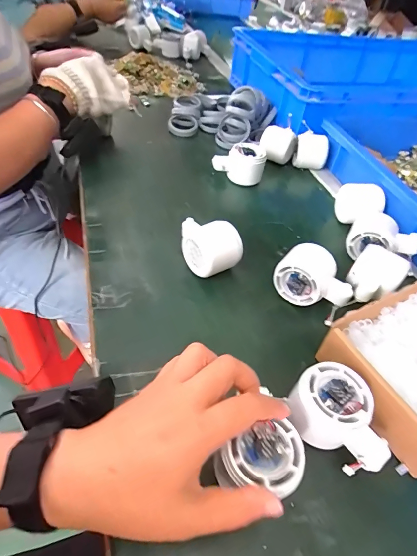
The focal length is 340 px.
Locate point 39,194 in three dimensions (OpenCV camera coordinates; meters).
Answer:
(-0.315, -0.156, 0.637)

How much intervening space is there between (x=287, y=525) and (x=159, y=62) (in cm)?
96.5

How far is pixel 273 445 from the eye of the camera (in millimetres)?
242

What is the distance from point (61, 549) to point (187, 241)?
36.4cm

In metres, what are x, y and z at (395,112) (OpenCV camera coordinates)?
(0.377, -0.333, 0.688)

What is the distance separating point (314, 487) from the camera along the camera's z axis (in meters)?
0.271

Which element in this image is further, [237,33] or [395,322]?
[237,33]

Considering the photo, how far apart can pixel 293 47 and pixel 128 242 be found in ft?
2.517

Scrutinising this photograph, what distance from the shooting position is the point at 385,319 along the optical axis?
14.17 inches

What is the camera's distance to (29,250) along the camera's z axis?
61.6 centimetres

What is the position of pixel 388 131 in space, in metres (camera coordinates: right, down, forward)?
(0.384, -0.312, 0.726)

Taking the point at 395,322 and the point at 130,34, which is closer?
the point at 395,322

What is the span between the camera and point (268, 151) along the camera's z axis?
1.882 ft

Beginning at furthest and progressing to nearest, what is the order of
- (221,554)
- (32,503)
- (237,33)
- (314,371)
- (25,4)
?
(25,4) → (237,33) → (314,371) → (221,554) → (32,503)

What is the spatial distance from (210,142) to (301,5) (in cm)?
169.6

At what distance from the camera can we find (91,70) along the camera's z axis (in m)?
0.535

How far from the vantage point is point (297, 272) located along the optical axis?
1.248ft

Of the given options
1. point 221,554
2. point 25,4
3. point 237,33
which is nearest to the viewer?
point 221,554

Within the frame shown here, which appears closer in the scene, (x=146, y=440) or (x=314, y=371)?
(x=146, y=440)

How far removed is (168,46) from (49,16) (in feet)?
1.074

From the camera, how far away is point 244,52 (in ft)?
2.613

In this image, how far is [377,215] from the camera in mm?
470

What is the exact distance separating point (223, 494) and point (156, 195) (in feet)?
1.388
